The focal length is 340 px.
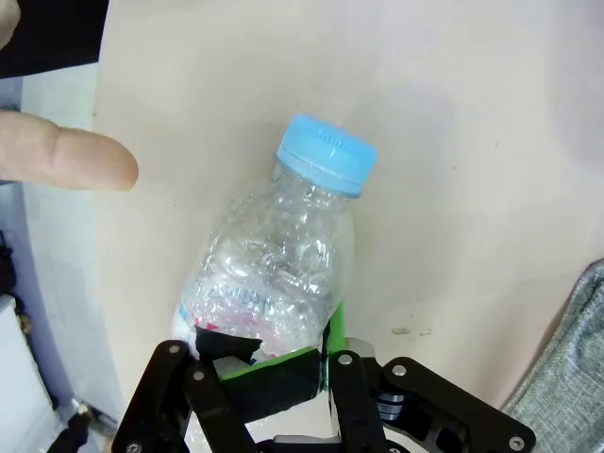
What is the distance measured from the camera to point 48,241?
119.8cm

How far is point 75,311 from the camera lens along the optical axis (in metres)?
1.328

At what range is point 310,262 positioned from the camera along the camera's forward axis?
0.384 feet

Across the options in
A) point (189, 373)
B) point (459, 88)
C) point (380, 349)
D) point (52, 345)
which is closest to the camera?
point (189, 373)

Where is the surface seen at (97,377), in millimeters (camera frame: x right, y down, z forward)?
(-1124, 789, 1493)

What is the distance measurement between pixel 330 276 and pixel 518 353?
143mm

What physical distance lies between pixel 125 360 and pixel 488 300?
218 millimetres

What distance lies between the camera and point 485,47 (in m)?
0.115

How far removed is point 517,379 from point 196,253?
0.691 feet

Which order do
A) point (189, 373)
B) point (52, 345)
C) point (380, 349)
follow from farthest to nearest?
1. point (52, 345)
2. point (380, 349)
3. point (189, 373)

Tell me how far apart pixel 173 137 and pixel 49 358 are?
210.2cm

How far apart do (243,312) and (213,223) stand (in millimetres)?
52

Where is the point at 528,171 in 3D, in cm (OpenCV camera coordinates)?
(10.3, -2.8, 13.2)

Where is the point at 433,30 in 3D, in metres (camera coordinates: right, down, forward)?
(0.052, -0.081, 0.115)

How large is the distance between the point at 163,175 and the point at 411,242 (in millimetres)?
116

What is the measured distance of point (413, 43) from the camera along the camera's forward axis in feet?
0.385

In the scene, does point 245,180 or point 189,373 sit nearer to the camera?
point 189,373

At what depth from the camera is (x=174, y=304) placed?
169mm

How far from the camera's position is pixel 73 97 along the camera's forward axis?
98.0 centimetres

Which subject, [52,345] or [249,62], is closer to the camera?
[249,62]

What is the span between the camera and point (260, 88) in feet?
0.421

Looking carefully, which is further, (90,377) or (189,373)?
(90,377)

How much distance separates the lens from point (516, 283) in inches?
6.02
